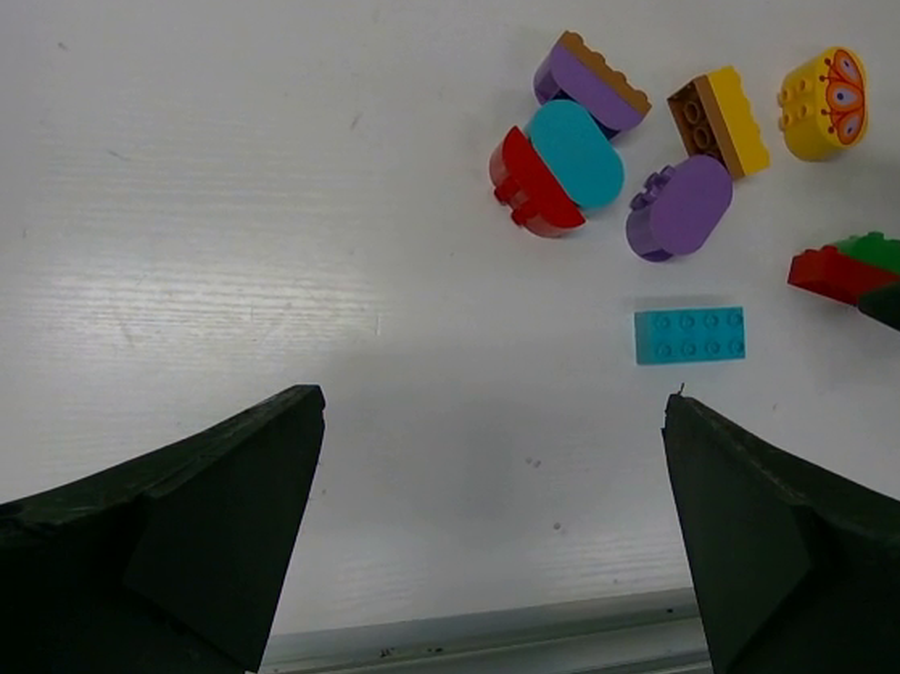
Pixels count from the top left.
Input: How far does the camera sit from the green brick at pixel (886,253) (m)? Answer in a sentence.
Output: From the viewpoint of this photo, the green brick at pixel (886,253) is 0.392 m away.
Input: How far does the camera sit from the cyan rectangular studded brick at pixel (681,337) (m)? Answer in a sentence.
Output: From the viewpoint of this photo, the cyan rectangular studded brick at pixel (681,337) is 0.367 m away.
Input: lateral offset of the green brick at pixel (886,253) from the gripper fingers (m)? Answer in a sentence.
Output: The side-to-side move that centers the gripper on the green brick at pixel (886,253) is 0.236 m to the right.
Input: Where's the cyan rectangular studded brick at pixel (681,337) relative to the claw, left or right? Answer in a sentence.
Output: Measured against the claw, the cyan rectangular studded brick at pixel (681,337) lies right.
